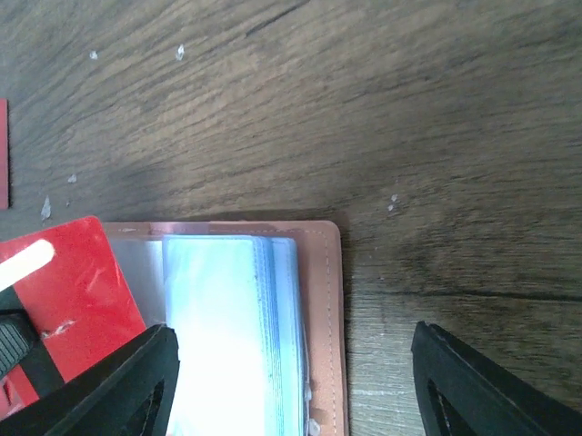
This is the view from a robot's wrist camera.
[request] Camera-to-blue sleeves at (228, 337) range?
[reply] Looks like 5in.
[request] Camera-to-red credit card at (74, 291) range?
[reply] Looks like 5in.
[request] Camera-to-spot at (267, 78) range?
[reply] Looks like 5in.
[request] Camera-to-spot at (402, 81) range?
[reply] Looks like 4in.
